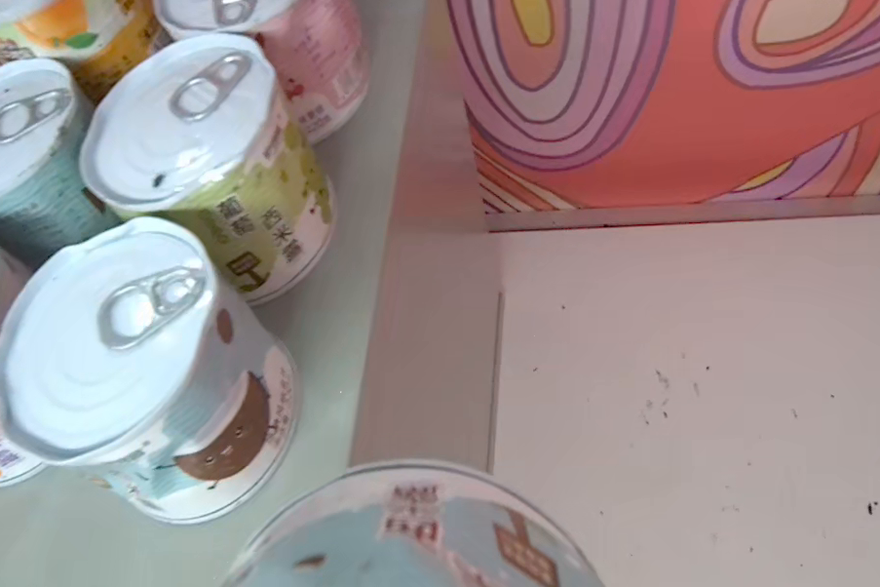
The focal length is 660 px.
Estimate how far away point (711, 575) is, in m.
0.49
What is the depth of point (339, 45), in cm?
27.6
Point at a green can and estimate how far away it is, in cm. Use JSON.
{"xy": [194, 152], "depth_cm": 22.1}
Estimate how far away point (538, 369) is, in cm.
60.3
